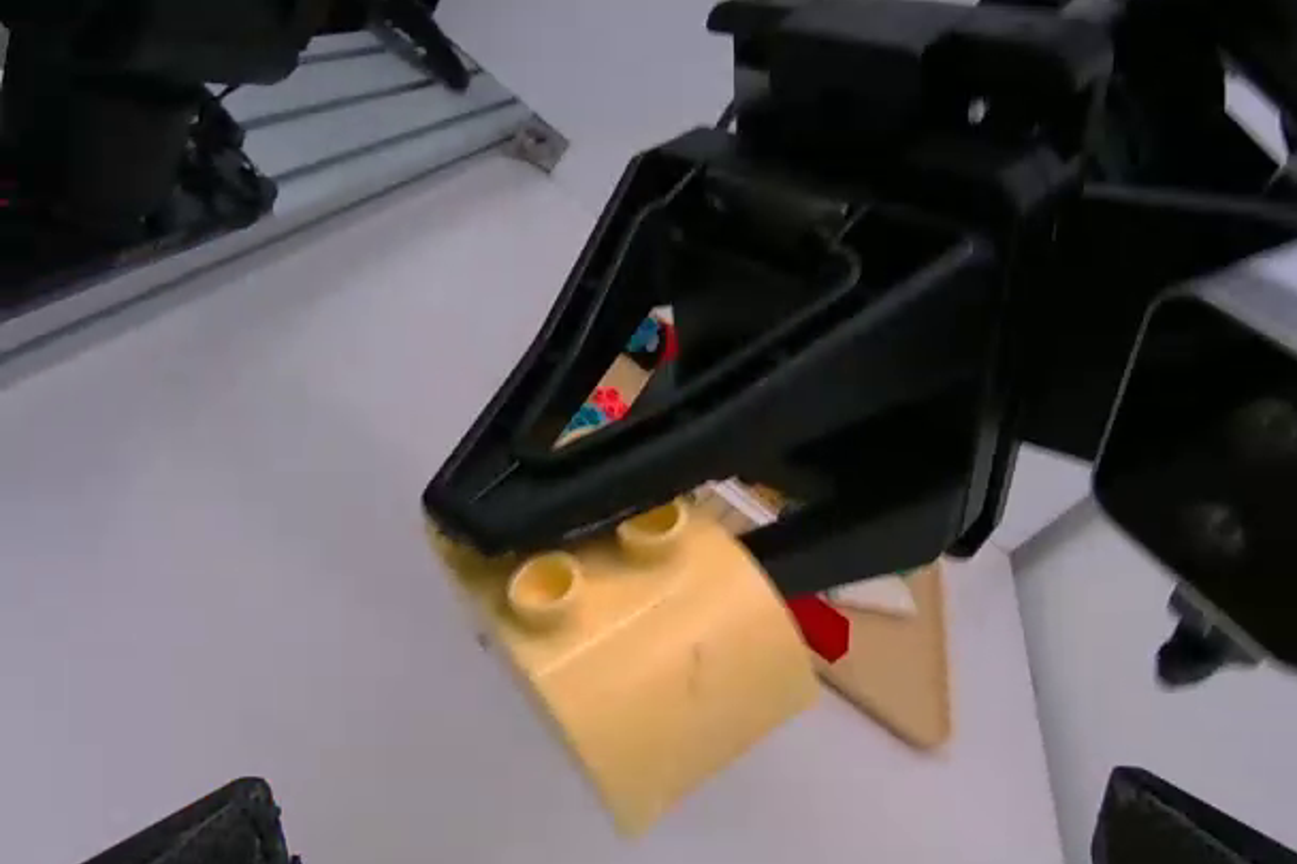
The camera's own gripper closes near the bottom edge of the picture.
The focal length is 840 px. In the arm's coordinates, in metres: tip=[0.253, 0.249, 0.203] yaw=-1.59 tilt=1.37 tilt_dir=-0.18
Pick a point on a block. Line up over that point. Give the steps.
Block: pixel (675, 666)
Going straight down, the gripper lands at: (655, 847)
Error right in the image ≈ -0.006 m (measured parallel to the ground, though from here the point appears right of the landing spot)
Error up in the image ≈ 0.015 m
Image right, in the arm's axes = (cos(yaw), sin(yaw)) = (cos(-1.59), sin(-1.59)) = (-0.019, -1.000)
Image up, in the arm's axes = (-sin(yaw), cos(yaw)) = (1.000, -0.019)
Move = error right × image right + error up × image up = -0.006 × (-0.019, -1.000) + 0.015 × (1.000, -0.019) = (0.015, 0.006) m
Goal = tip + move = (0.253, 0.249) + (0.015, 0.006) = (0.268, 0.255) m
Distance to move = √(0.015² + 0.006²) = 0.016 m
Already lined up (within 0.02 m)? 0.016 < 0.02, so yes
